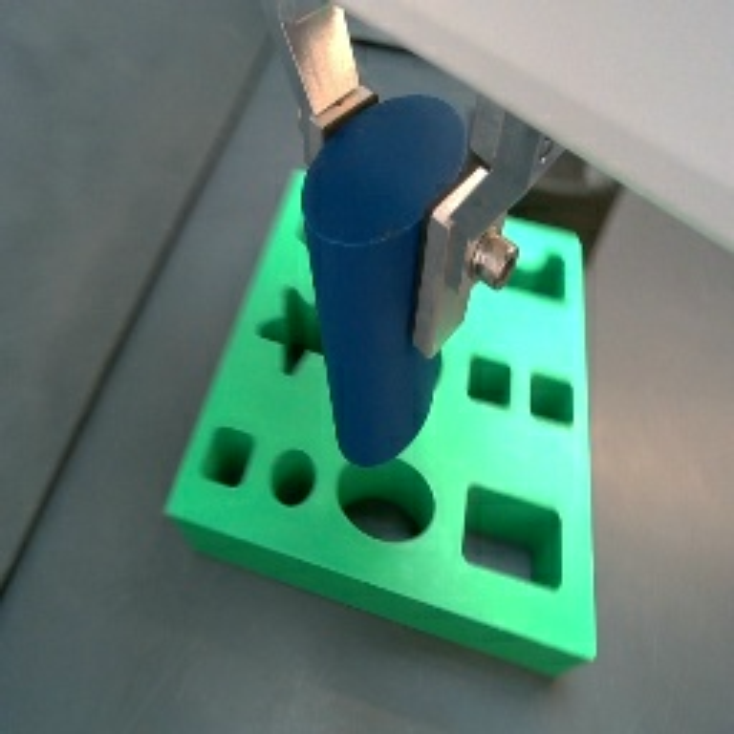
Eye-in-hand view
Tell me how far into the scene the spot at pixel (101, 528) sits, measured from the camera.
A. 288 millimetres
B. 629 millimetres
A
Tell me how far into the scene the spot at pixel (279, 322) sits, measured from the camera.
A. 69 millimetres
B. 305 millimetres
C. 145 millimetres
B
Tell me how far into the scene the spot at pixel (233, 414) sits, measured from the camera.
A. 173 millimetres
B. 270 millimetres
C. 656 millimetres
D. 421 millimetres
B
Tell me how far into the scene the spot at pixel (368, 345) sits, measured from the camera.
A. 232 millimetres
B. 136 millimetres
B
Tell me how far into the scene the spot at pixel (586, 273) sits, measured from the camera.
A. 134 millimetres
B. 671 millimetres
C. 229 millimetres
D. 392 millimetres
D
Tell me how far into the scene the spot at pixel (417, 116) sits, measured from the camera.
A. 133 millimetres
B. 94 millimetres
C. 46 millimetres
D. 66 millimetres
A
